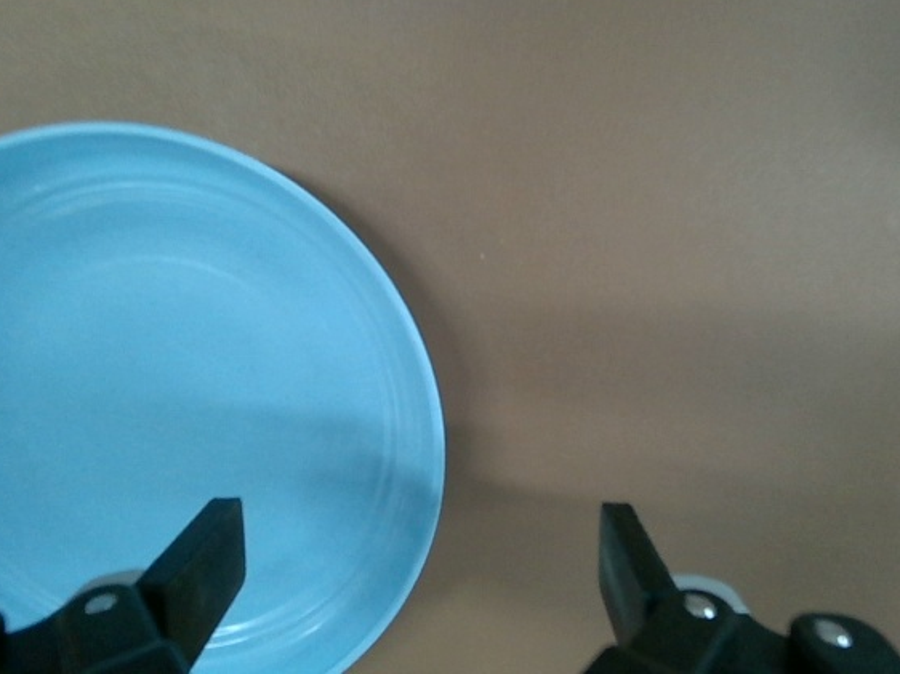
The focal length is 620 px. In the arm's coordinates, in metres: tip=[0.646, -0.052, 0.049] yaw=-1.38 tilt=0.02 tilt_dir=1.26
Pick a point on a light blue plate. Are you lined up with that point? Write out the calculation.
Light blue plate: pixel (178, 337)
Where the gripper would land: (436, 463)
Offset right in the image ≈ -0.087 m
Offset up in the image ≈ 0.041 m
Image right, in the arm's axes = (cos(yaw), sin(yaw)) = (cos(-1.38), sin(-1.38)) = (0.190, -0.982)
Image up, in the arm's axes = (-sin(yaw), cos(yaw)) = (0.982, 0.190)
Move = offset right × image right + offset up × image up = -0.087 × (0.190, -0.982) + 0.041 × (0.982, 0.190) = (0.024, 0.093) m
Target = tip + move = (0.646, -0.052) + (0.024, 0.093) = (0.670, 0.041) m
Length of the move = √(0.024² + 0.093²) = 0.096 m
Lined up (within 0.02 m)? 0.096 ≥ 0.02, so no
